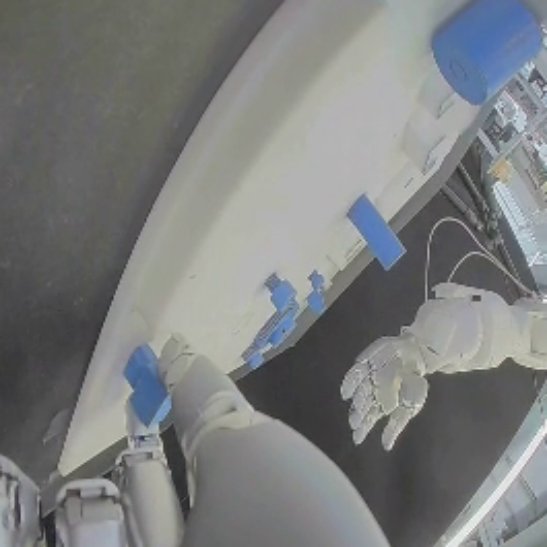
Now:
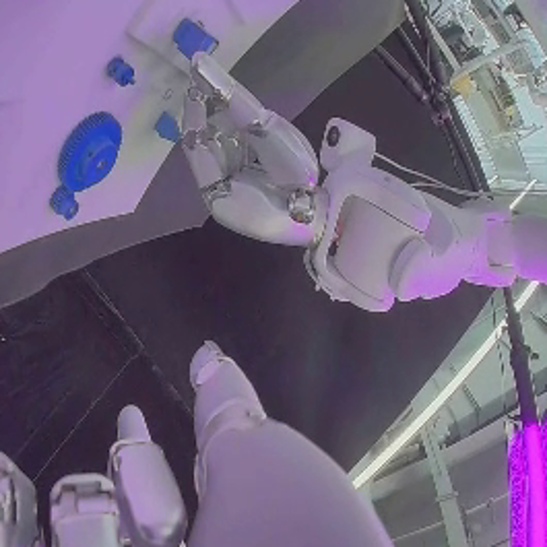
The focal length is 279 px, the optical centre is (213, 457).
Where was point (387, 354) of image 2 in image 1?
[448, 457]
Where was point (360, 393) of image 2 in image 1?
[423, 495]
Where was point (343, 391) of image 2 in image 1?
[408, 494]
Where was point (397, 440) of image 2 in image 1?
[455, 537]
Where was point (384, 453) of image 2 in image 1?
out of view
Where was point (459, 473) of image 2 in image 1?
out of view
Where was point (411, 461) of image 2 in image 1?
out of view
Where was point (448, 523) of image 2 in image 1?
out of view
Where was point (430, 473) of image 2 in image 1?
out of view
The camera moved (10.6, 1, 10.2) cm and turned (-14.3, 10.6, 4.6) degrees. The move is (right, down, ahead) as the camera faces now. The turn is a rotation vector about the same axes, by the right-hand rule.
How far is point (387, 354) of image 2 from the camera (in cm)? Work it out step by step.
Match in image 1: (448, 457)
Lens distortion: too large to triangulate
Depth by eye ≈ 107.8 cm
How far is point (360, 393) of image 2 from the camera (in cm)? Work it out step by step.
Match in image 1: (423, 495)
Lens distortion: too large to triangulate
Depth by eye ≈ 115.0 cm
